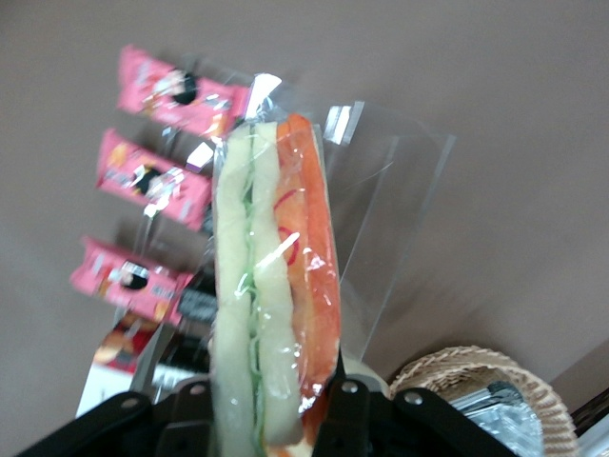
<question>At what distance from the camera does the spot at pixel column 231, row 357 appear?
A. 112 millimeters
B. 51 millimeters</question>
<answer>A.</answer>
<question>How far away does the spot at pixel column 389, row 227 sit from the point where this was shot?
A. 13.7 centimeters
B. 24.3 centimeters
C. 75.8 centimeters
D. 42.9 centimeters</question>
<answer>D.</answer>
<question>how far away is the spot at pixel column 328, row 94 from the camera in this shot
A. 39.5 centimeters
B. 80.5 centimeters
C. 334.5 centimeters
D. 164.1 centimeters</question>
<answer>A.</answer>
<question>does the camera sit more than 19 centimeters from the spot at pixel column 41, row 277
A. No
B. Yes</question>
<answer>B.</answer>
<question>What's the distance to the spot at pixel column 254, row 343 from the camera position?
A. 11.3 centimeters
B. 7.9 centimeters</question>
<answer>A.</answer>
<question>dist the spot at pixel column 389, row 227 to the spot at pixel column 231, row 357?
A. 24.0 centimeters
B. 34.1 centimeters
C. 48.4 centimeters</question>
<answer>B.</answer>
